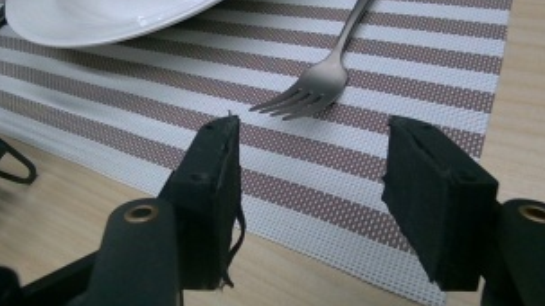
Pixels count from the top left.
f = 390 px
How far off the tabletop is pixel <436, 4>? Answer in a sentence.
It's 0mm up.
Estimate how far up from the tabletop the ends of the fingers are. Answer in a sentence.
The drop is 50mm.
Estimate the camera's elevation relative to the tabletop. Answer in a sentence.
The camera is at 141mm.
